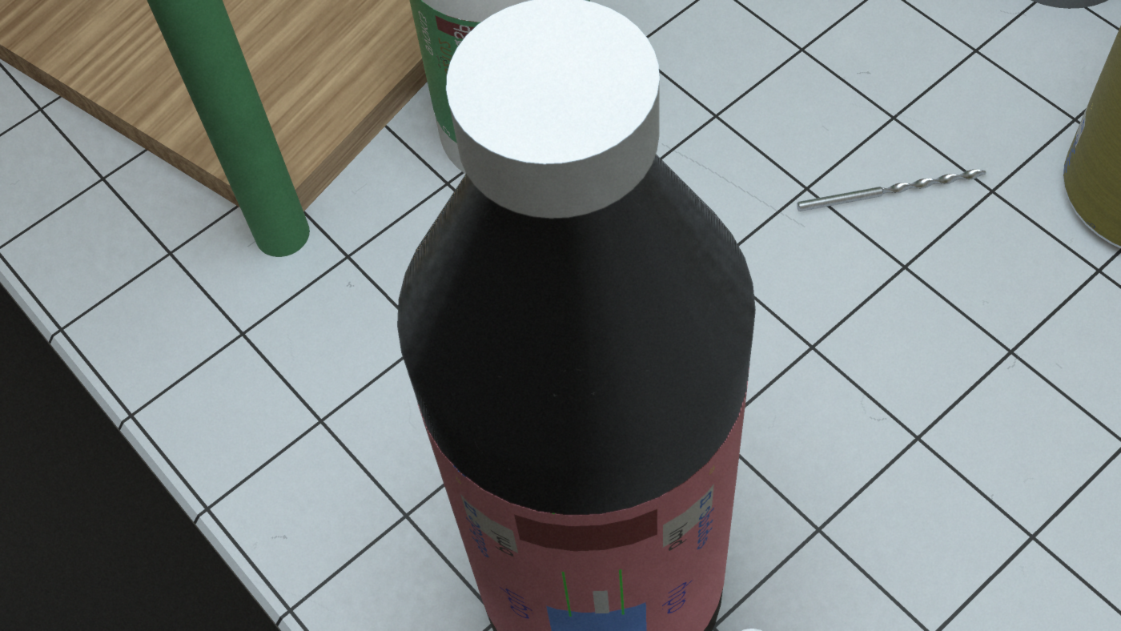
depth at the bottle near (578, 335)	8.6 inches.
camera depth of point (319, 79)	17.7 inches.
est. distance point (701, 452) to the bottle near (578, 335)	1.7 inches.
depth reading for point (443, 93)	16.2 inches.
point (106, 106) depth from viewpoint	17.7 inches.
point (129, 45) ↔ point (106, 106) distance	1.0 inches.
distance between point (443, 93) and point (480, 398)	7.8 inches.
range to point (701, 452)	9.7 inches.
